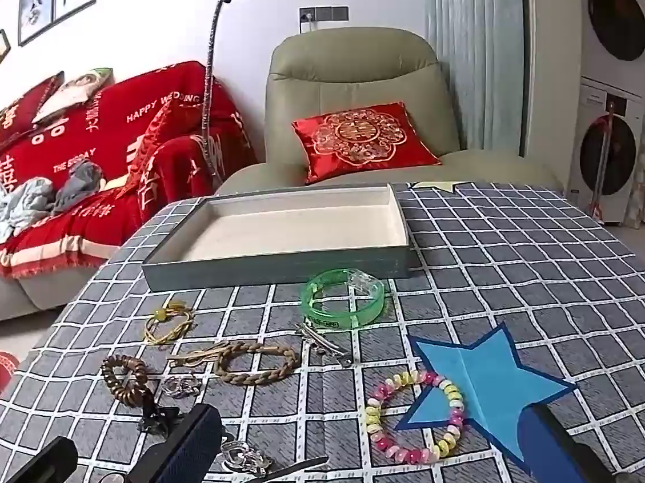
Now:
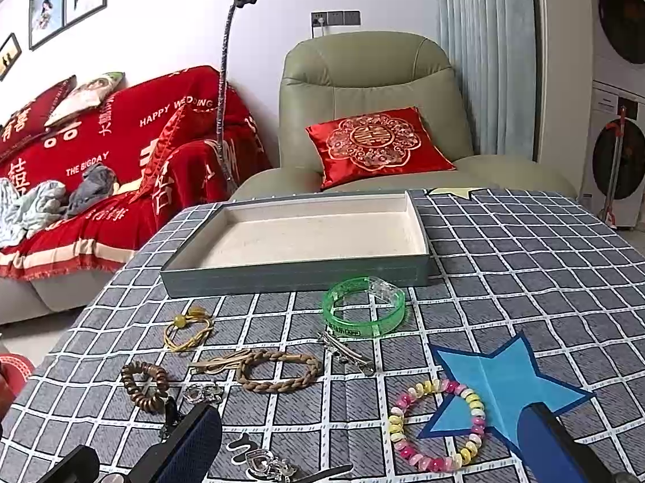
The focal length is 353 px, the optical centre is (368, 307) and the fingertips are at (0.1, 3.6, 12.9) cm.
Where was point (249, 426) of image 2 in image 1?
[225, 418]
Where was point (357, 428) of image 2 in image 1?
[333, 419]
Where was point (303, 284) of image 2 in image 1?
[282, 276]
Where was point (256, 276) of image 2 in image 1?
[236, 269]
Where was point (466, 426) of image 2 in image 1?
[444, 418]
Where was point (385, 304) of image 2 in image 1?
[365, 295]
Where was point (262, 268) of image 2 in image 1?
[242, 260]
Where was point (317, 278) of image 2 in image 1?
[297, 270]
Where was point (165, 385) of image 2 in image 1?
[144, 377]
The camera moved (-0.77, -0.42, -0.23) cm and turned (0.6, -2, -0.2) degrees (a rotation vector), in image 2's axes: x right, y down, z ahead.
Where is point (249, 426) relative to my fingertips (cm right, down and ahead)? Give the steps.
Same point in image 1: (225, 418)
Lens distortion: too large to triangulate
Depth by eye ≈ 22.1 cm
Right of the camera ≈ -8.1 cm
Down from the camera ≈ 8.2 cm
From the fingertips = (right, down, depth) - fingertips = (-8.1, 8.2, 22.1) - (0.1, 3.6, 12.9) = (-8.2, 4.6, 9.2) cm
Between the fingers? no
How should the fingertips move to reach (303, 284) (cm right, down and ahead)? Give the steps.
Same point in image 1: (282, 276)
Lens distortion: small
Without the rotation = (282, 276) rotated by (-0.6, 2, 0.2) degrees = (295, 280)
Parallax in x = 295 - 303 = -8 px, too small to triangulate
Depth by eye ≈ 34.6 cm
Right of the camera = (x - centre x) * depth / focal length = (303 - 368) * 34.6 / 353 = -6.4 cm
Down from the camera = (y - centre y) * depth / focal length = (284 - 307) * 34.6 / 353 = -2.3 cm
From the fingertips = (right, down, depth) - fingertips = (-6.4, -2.3, 34.6) - (0.1, 3.6, 12.9) = (-6.5, -5.9, 21.7) cm
Between the fingers? no
